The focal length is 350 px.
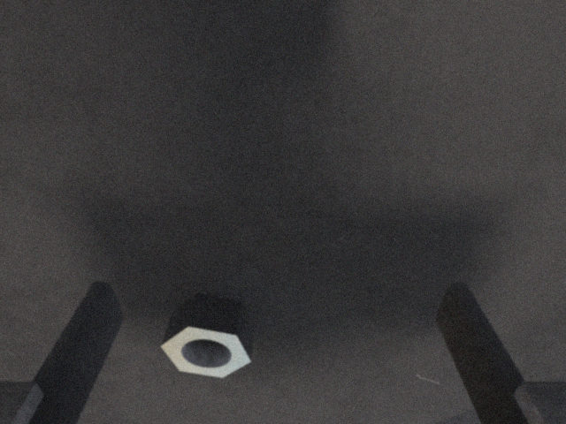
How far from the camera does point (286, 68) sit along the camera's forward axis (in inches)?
3.67

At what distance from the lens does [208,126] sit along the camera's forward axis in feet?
0.338

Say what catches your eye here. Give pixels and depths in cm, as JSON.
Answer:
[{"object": "nut", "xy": [210, 325], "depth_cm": 13.5}]

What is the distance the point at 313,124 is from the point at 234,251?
0.057 meters

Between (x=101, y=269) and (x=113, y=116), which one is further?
(x=101, y=269)

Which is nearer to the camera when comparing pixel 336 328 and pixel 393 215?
pixel 393 215

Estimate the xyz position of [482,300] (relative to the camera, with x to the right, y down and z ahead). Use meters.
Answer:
(0.083, 0.037, 0.145)

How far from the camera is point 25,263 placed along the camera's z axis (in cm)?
13.8

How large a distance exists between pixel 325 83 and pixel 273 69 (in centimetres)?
1.5

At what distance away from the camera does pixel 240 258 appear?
0.134 meters

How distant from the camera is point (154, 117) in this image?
102 millimetres

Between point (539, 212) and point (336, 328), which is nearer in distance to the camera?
point (539, 212)

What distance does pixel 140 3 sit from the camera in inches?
3.35

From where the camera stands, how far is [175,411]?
0.207m

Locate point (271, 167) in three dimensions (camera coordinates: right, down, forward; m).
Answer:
(-0.004, -0.014, 0.111)

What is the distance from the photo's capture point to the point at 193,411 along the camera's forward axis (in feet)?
0.679

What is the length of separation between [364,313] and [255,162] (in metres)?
0.085

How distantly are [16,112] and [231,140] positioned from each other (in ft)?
0.205
